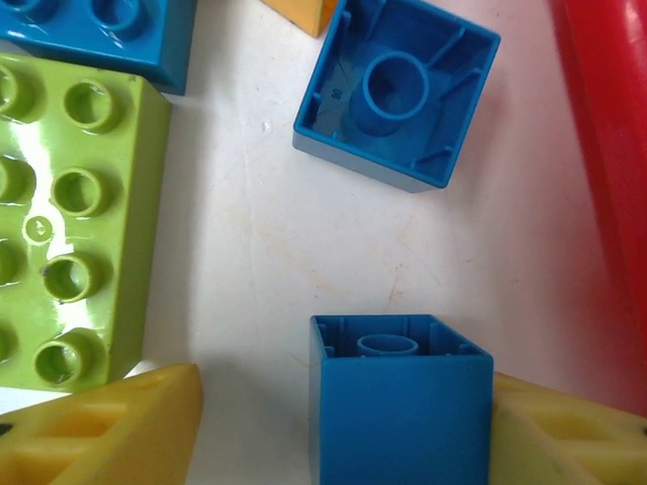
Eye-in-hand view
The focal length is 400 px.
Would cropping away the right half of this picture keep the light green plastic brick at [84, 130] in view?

Yes.

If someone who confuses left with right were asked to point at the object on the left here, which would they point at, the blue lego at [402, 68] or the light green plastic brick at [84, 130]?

The blue lego.

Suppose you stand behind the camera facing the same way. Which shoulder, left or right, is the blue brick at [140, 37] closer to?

Left.

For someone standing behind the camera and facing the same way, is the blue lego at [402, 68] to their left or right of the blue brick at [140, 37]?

Right.

